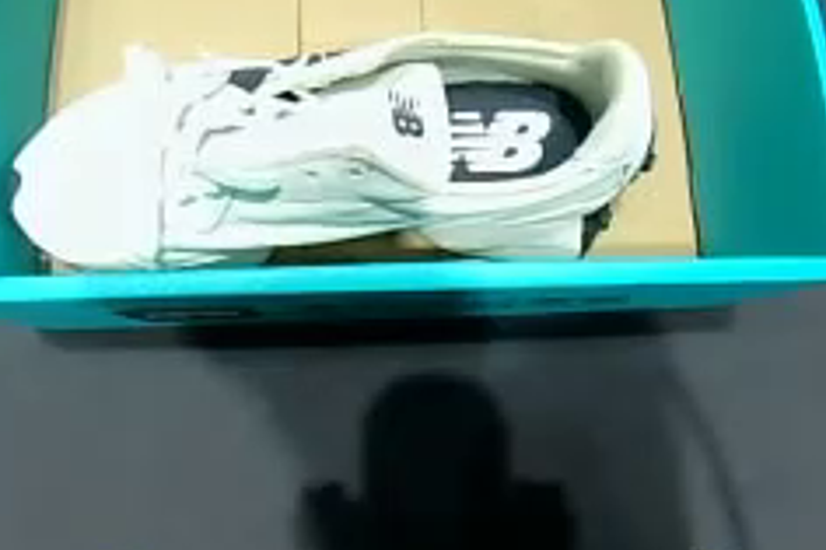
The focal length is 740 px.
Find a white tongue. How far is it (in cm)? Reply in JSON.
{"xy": [386, 120], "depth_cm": 28.5}
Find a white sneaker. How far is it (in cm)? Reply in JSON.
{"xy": [495, 145], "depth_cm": 33.3}
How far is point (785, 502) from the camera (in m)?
0.380
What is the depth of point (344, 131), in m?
0.267
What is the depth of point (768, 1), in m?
0.283
